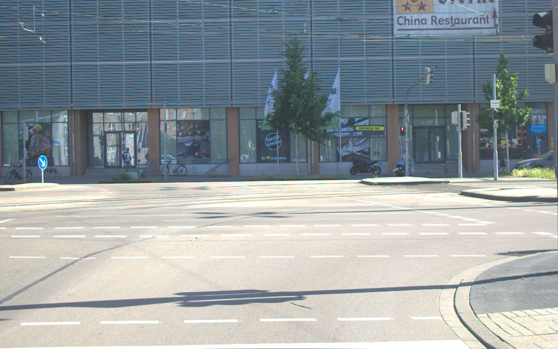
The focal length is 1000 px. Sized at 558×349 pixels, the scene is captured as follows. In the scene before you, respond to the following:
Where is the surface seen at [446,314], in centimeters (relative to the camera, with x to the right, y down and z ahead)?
(162, 136, 953)

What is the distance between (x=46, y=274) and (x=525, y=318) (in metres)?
5.93

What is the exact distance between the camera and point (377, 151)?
66688 millimetres

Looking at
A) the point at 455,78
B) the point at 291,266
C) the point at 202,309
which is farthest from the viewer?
the point at 455,78

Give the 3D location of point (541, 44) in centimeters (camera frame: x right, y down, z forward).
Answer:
(1740, -823, 6560)

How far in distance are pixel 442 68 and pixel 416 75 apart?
1794 mm

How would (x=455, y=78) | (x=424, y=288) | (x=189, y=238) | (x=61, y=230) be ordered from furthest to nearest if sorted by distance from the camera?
1. (x=455, y=78)
2. (x=61, y=230)
3. (x=189, y=238)
4. (x=424, y=288)

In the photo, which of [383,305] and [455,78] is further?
[455,78]

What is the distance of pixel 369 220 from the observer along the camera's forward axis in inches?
806

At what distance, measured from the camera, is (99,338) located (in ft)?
26.7

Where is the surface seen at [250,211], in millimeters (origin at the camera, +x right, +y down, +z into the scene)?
(-633, 950, 23265)

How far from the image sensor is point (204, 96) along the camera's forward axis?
6643 cm

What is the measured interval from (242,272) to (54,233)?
19.1 ft

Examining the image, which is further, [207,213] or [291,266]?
[207,213]

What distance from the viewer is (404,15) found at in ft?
216

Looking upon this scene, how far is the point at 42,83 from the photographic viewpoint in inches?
2630

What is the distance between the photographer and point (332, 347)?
7.89 metres

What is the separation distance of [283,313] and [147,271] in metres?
3.45

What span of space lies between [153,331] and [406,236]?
30.6ft

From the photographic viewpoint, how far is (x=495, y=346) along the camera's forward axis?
26.1ft

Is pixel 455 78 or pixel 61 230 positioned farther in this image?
pixel 455 78

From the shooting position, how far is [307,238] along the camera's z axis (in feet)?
54.9

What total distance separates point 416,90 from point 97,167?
2260cm
